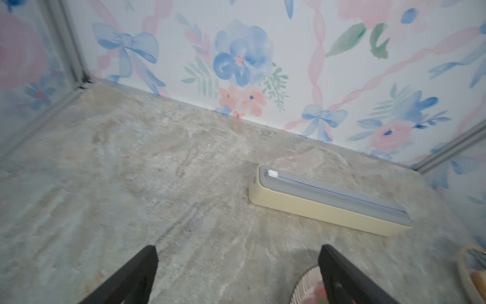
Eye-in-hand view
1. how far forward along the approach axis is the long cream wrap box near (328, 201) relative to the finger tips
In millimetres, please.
189 mm
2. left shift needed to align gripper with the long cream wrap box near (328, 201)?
nope
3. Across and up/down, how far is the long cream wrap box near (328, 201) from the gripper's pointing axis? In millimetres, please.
right 171 mm / down 133 mm
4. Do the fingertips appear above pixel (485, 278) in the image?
yep
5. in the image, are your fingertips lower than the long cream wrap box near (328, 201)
yep
